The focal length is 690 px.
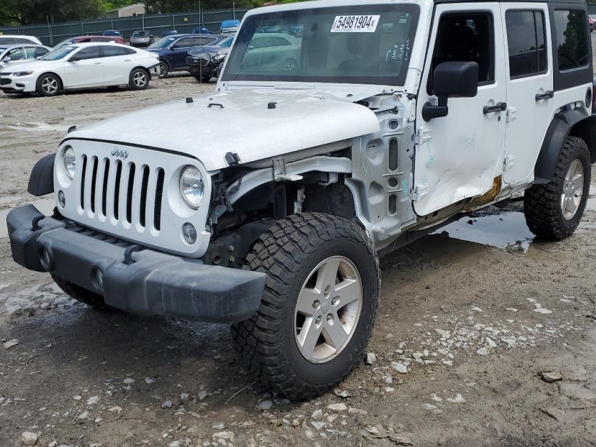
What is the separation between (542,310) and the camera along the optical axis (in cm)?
458

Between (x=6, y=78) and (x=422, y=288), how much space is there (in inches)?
641

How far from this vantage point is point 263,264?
3187mm

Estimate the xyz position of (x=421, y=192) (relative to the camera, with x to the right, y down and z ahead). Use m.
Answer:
(0.76, -0.19, 4.18)

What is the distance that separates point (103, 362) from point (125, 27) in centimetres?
4564

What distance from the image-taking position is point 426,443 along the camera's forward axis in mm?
3140

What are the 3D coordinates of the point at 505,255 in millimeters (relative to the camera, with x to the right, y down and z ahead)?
(1724, 265, 5686)

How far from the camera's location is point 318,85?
4.39 meters

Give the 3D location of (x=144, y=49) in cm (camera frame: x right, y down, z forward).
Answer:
(-519, -590, 2317)

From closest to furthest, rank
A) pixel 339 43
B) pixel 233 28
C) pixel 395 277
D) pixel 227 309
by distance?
pixel 227 309 → pixel 339 43 → pixel 395 277 → pixel 233 28

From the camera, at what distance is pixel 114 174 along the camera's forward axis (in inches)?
139

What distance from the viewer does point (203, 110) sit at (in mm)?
3968

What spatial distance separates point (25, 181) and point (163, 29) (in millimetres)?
39222

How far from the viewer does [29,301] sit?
4866mm

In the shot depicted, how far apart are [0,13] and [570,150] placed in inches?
2641

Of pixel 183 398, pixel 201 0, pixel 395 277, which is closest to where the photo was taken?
pixel 183 398

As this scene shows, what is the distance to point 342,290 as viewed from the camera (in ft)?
11.6

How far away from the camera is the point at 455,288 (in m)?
4.99

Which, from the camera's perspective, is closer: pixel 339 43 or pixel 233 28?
pixel 339 43

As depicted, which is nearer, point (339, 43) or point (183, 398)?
point (183, 398)

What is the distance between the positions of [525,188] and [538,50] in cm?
107

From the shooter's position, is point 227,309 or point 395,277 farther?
point 395,277

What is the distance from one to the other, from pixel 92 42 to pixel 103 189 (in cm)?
1768
